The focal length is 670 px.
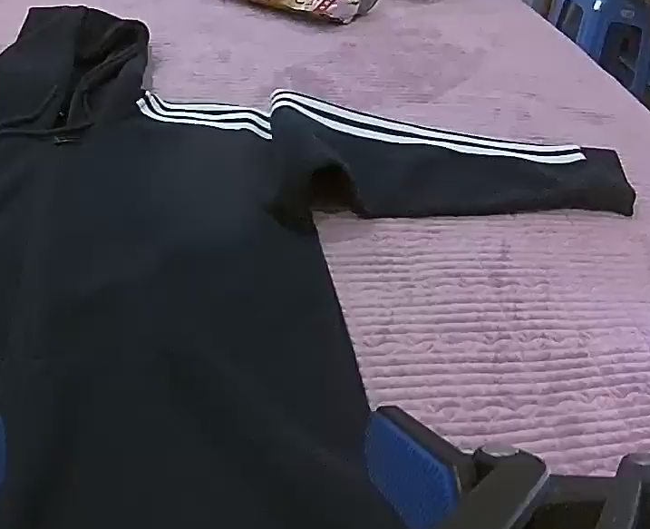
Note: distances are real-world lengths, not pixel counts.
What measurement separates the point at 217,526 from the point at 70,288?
23.4cm

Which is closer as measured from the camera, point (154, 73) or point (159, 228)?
point (159, 228)

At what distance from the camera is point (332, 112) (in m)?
0.717

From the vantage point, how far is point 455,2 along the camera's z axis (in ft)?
4.226

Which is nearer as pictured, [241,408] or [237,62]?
[241,408]

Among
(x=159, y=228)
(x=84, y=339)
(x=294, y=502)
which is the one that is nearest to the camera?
(x=294, y=502)

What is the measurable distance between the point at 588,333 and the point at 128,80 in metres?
0.571

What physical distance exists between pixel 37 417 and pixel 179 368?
10.2 cm

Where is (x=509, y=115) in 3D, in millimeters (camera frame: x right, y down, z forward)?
(255, -197, 878)

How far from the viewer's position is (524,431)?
0.461 meters

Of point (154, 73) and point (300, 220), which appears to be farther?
point (154, 73)

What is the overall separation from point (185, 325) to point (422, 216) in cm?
27.6

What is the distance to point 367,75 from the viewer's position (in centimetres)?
91.2

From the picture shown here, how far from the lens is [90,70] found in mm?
778

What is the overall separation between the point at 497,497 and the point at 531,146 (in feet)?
2.415

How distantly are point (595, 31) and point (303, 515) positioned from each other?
84.83 inches

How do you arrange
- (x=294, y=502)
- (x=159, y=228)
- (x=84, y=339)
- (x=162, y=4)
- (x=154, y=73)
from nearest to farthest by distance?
(x=294, y=502) < (x=84, y=339) < (x=159, y=228) < (x=154, y=73) < (x=162, y=4)

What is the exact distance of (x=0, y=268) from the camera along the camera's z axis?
1.653ft

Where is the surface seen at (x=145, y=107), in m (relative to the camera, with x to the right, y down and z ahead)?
(-0.202, -0.180, 0.736)

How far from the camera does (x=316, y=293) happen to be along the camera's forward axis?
20.94 inches

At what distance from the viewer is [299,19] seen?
106.6 centimetres

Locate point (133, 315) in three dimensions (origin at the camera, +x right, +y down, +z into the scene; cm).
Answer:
(-14.1, 3.8, 48.4)

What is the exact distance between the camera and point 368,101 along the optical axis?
851mm
